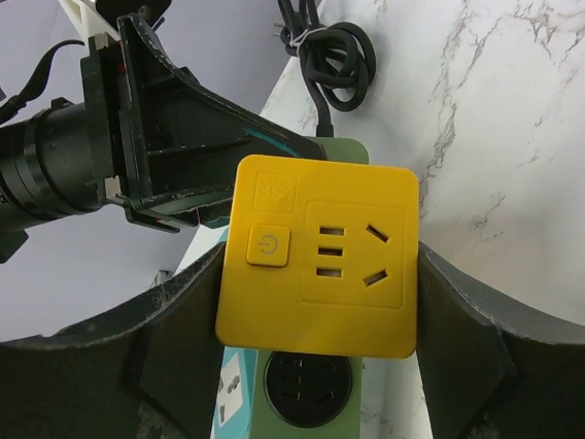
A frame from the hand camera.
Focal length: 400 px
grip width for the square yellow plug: 0.057 m
